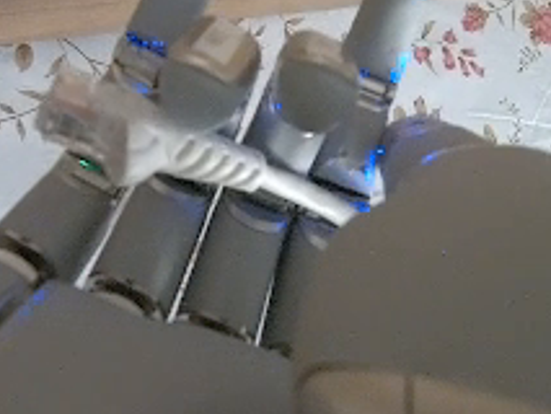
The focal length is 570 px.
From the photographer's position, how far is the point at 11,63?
0.515m

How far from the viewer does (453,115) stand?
701 mm

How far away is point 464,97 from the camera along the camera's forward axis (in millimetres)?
712

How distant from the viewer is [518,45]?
76.5cm
